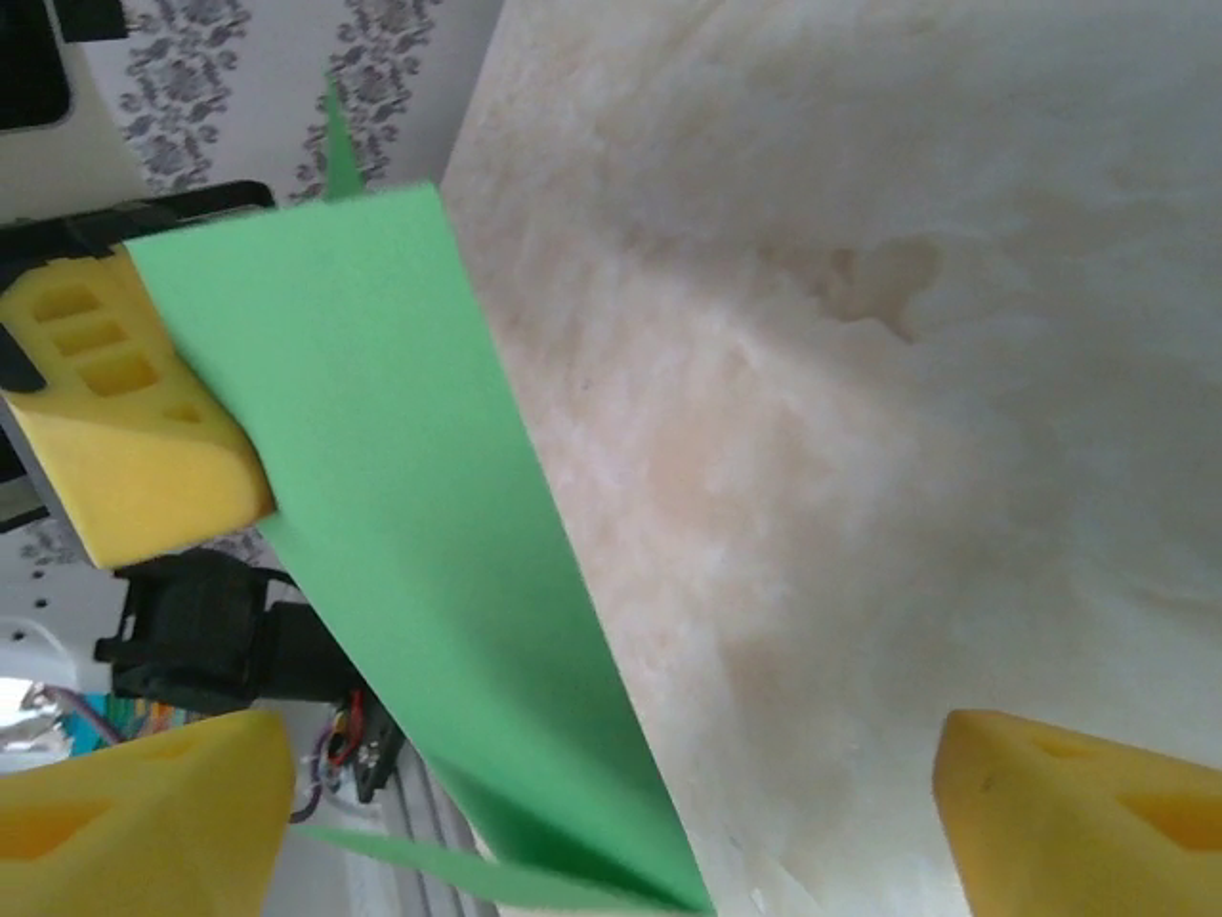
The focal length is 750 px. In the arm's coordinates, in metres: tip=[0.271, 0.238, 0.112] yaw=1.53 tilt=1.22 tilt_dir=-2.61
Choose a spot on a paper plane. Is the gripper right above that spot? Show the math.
Paper plane: at (422, 554)
Spot straight below the gripper: (1047, 776)
Error right in the image ≈ -0.003 m
Error up in the image ≈ 0.022 m
Image right, in the arm's axes = (cos(yaw), sin(yaw)) = (cos(1.53), sin(1.53)) = (0.041, 0.999)
Image up, in the arm's axes = (-sin(yaw), cos(yaw)) = (-0.999, 0.041)
Move = error right × image right + error up × image up = -0.003 × (0.041, 0.999) + 0.022 × (-0.999, 0.041) = (-0.022, -0.002) m
New position = tip + move = (0.271, 0.238) + (-0.022, -0.002) = (0.249, 0.236) m
Length of the move = √((-0.022)² + (-0.002)²) = 0.022 m
Lined up (within 0.02 m)? 0.022 ≥ 0.02, so no
